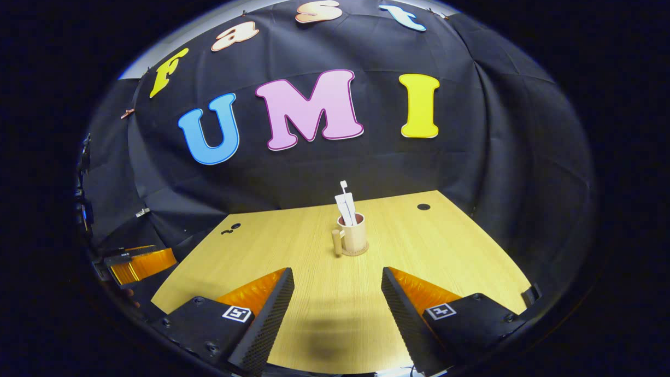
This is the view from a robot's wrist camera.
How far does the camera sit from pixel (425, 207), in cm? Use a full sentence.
The camera sees pixel (425, 207) at a depth of 63.1 centimetres.
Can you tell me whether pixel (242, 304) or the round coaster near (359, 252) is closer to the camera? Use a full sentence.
For pixel (242, 304) versus the round coaster near (359, 252), closer to the camera is pixel (242, 304).
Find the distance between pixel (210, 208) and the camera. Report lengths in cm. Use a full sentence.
Pixel (210, 208) has a depth from the camera of 77.0 centimetres.
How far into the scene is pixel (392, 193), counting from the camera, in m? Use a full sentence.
The distance from the camera to pixel (392, 193) is 0.768 metres.
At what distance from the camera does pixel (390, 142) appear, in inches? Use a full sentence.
Looking through the camera, pixel (390, 142) is about 25.5 inches away.
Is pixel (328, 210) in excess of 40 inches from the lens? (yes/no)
no
